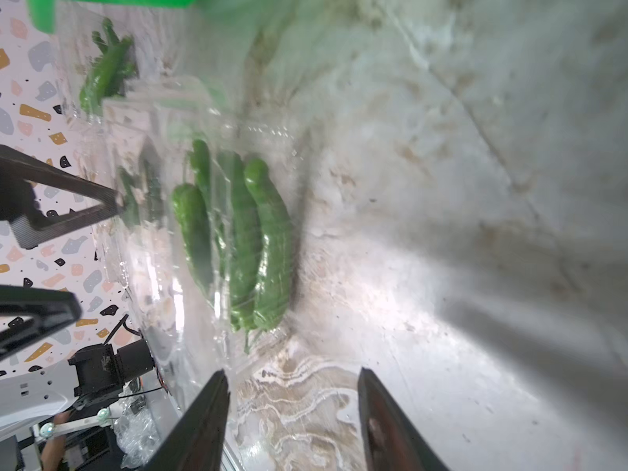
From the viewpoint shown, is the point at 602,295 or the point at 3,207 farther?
the point at 3,207

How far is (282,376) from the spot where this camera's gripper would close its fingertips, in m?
0.119

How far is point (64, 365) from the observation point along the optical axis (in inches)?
16.24

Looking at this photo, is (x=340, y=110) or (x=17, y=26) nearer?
(x=340, y=110)

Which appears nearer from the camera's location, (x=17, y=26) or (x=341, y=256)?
(x=341, y=256)

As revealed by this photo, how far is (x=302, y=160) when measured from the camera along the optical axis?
147 millimetres

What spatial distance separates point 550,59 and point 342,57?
73mm

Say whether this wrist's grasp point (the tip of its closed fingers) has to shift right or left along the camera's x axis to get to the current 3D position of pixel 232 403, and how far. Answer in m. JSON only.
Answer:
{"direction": "left", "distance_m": 0.083}

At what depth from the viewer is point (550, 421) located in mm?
91

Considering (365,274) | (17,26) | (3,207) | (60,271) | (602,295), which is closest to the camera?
(602,295)

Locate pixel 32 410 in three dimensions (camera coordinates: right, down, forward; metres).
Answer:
(-0.415, 0.241, 0.357)

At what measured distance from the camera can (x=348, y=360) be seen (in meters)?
0.149

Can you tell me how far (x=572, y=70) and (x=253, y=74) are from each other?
0.148 metres

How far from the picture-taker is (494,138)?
3.44 inches

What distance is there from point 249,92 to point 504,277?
16.3 centimetres

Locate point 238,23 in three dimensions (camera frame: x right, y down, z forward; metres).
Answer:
(-0.049, -0.126, 0.164)

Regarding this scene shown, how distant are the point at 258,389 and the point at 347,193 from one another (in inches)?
7.57

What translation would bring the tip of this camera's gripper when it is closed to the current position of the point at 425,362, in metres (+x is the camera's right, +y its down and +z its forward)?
(0.054, 0.001, 0.022)

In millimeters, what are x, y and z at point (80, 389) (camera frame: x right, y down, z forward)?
(-392, 241, 413)

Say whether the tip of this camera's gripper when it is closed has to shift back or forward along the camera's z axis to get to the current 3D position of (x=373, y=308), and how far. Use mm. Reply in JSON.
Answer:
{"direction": "forward", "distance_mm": 36}

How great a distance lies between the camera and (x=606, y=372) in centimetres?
8.0

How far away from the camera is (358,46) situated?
0.112 m

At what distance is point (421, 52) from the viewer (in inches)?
3.81

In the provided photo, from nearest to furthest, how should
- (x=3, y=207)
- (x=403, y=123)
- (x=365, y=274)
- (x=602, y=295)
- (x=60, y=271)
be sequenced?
(x=602, y=295), (x=403, y=123), (x=365, y=274), (x=3, y=207), (x=60, y=271)

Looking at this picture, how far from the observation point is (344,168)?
0.129 metres

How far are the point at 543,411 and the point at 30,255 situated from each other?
2.909 feet

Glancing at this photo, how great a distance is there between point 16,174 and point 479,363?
268 mm
